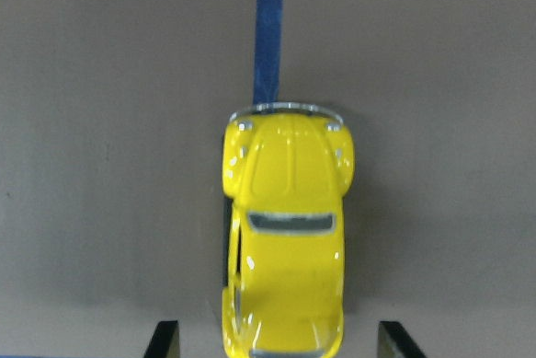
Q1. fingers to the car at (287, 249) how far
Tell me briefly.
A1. Measured at the fingertips, my distance to the car at (287, 249) is 43 millimeters.

